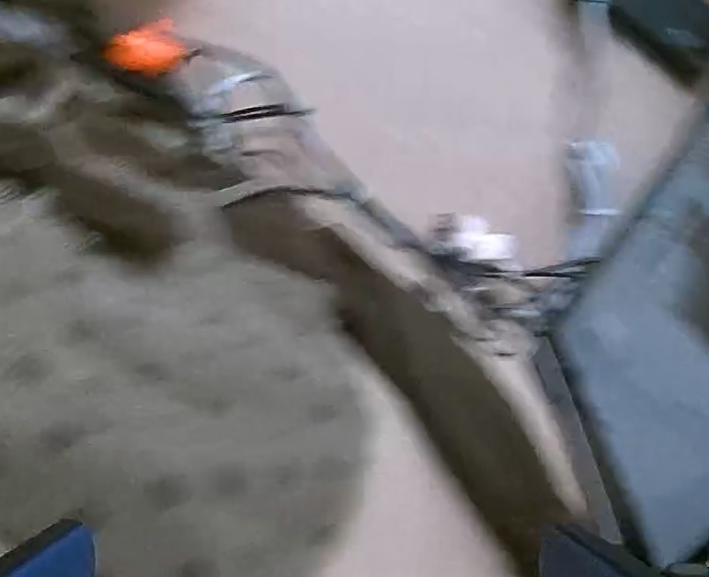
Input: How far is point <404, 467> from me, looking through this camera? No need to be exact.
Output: 0.32 metres
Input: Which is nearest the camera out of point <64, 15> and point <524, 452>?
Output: Point <524, 452>
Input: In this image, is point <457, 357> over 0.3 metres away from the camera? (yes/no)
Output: Yes
